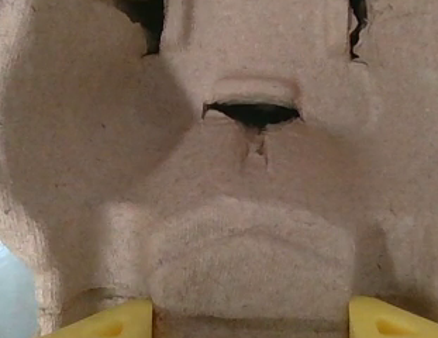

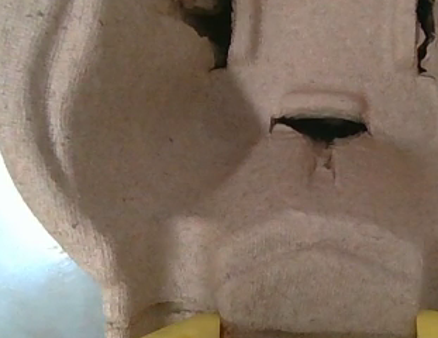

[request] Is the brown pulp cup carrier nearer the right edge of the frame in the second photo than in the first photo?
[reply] Yes.
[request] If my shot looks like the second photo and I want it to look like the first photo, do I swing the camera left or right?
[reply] Right.
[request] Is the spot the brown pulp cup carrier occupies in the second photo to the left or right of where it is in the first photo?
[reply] Right.
